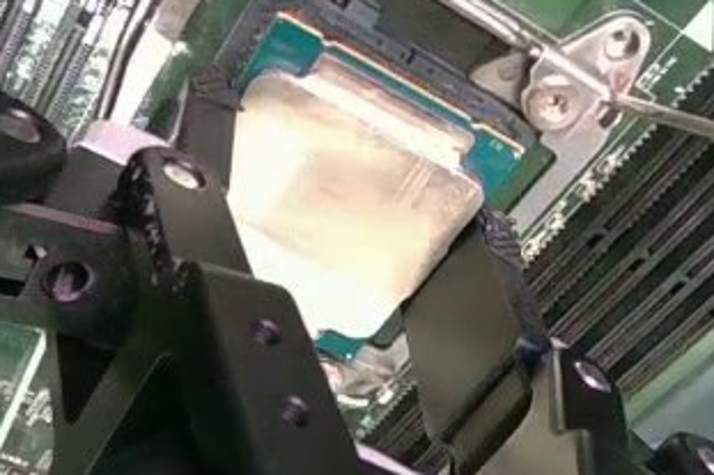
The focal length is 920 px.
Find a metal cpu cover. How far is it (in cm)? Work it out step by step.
Pixel: (357, 193)
Opposite edges: (240, 113), (433, 265)
Apparent size = sqrt((433 - 240)^2 + (265 - 113)^2) = 246 px
Real size: about 4.1 cm
Distance = focal length * real size / apparent size = 920 * 4.1 / 246 = 15.3 cm
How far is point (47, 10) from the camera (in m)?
0.142
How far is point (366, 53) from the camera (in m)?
0.139
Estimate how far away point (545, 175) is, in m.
0.157
